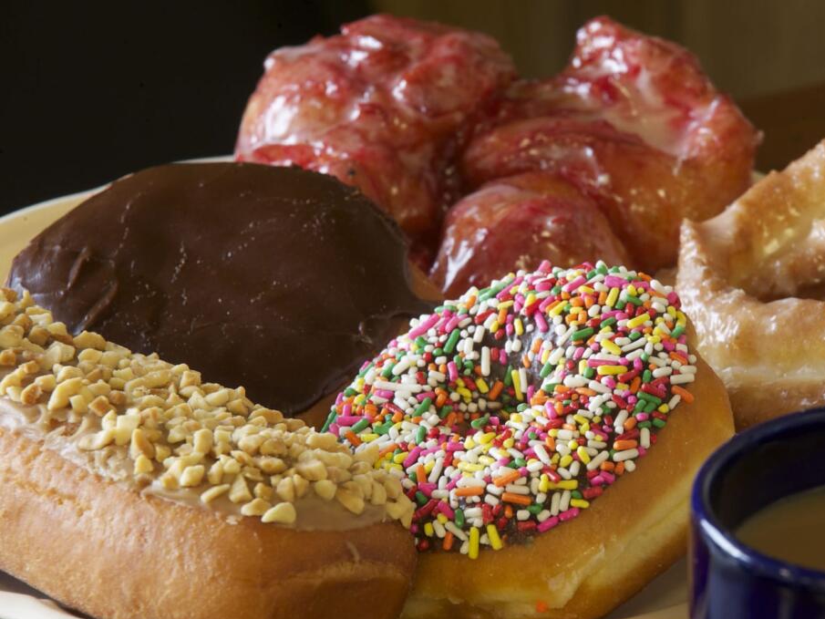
the depth at the sprinkle doughnut @ (540, 447), in m?
0.435 meters
